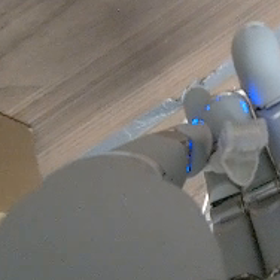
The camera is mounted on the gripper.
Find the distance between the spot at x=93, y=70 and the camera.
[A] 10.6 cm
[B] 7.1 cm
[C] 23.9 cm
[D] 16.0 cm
[C]

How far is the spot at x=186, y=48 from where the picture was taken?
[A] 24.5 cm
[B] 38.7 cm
[A]

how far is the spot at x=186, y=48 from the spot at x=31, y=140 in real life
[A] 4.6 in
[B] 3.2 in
[A]

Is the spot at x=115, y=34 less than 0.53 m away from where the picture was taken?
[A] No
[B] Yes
[B]

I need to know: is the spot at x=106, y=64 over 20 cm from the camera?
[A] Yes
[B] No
[A]

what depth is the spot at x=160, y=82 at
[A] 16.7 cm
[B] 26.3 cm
[B]

